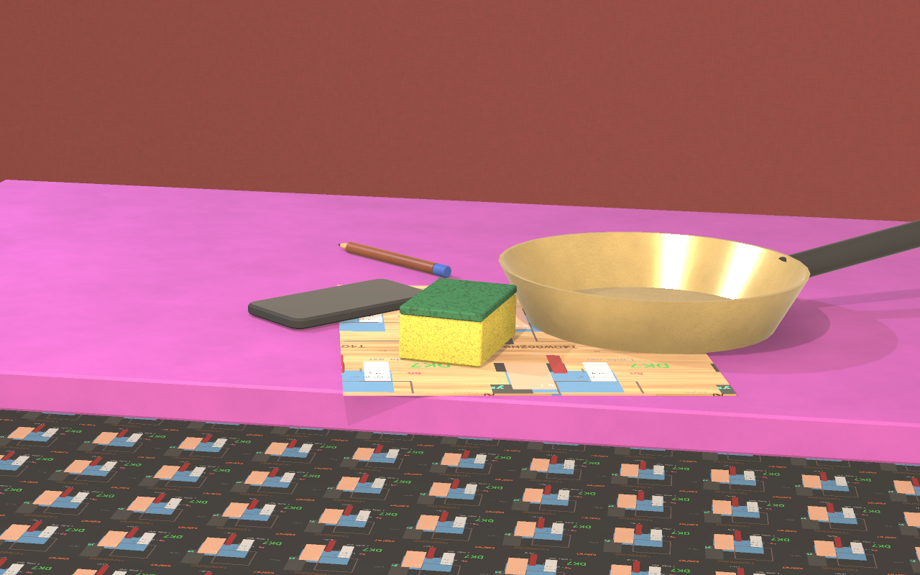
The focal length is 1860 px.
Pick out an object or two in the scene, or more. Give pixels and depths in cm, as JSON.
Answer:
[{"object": "phone", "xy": [334, 303], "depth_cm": 144.3}, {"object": "pen", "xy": [397, 259], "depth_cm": 161.1}]

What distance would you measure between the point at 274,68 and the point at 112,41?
460mm

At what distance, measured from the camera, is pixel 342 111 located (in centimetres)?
441.9

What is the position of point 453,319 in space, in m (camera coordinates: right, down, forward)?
(-0.004, 0.022, 1.305)

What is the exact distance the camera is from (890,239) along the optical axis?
4.918 feet

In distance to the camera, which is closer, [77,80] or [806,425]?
[806,425]

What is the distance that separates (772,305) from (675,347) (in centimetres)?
7.9

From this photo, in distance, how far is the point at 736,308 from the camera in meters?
1.340

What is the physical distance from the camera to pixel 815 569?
3.239 meters

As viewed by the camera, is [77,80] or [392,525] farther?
[77,80]

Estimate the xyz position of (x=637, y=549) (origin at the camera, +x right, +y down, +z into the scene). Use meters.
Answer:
(0.316, 0.467, 3.310)

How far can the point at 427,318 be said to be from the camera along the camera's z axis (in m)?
1.311

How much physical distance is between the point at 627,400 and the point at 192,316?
37.3 cm

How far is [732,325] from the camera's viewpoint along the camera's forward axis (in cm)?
135.2

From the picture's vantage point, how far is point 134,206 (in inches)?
72.43

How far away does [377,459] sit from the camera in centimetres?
374.8

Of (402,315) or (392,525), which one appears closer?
(402,315)

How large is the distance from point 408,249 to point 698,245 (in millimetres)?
283
